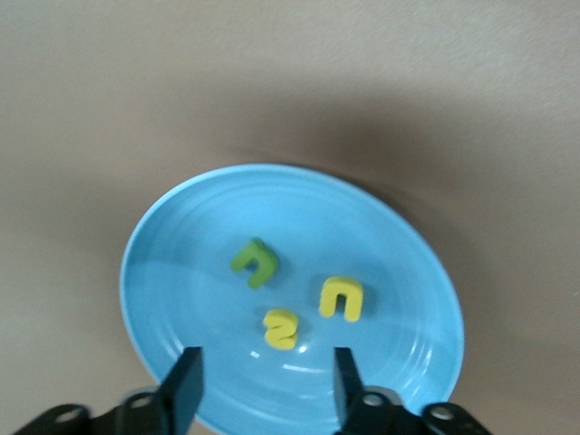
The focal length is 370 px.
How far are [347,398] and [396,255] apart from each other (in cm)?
8.7

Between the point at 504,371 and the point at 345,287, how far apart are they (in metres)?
0.11

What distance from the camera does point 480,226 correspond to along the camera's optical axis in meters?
0.18

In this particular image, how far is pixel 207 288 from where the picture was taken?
0.23 meters

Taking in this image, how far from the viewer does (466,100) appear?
16.6 cm

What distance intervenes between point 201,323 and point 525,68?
222mm

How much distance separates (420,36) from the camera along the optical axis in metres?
0.16

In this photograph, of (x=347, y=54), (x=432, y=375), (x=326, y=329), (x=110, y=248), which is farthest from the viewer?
(x=110, y=248)

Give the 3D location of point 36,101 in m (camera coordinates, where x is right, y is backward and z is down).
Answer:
(-0.151, -0.221, -0.069)

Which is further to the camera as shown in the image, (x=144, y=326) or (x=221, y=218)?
(x=144, y=326)

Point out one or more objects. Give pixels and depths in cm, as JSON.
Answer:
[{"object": "green arch", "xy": [256, 260], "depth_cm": 21.3}, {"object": "yellow arch", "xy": [343, 284], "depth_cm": 20.1}, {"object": "blue plate", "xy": [173, 240], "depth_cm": 21.5}]

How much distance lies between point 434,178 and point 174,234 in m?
0.14

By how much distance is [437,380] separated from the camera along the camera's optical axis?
0.20m

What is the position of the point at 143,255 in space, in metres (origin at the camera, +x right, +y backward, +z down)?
(-0.086, -0.216, 0.022)

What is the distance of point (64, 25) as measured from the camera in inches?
7.86

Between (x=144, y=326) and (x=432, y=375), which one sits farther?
(x=144, y=326)

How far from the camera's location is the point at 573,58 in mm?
152

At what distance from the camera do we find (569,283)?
18.3 centimetres
